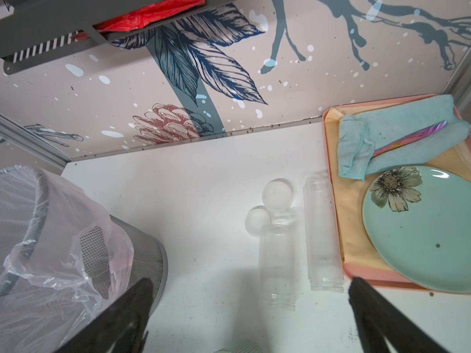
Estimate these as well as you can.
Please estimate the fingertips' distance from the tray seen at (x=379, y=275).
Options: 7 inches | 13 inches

13 inches

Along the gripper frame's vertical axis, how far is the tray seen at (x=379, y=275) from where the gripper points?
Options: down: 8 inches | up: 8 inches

down: 8 inches

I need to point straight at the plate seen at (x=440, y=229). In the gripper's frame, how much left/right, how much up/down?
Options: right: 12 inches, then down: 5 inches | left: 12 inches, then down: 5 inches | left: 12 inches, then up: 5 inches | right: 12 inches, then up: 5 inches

right: 12 inches, then down: 5 inches

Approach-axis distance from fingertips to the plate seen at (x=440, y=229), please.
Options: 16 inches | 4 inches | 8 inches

8 inches

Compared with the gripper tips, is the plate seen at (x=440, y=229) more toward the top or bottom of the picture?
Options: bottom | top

top

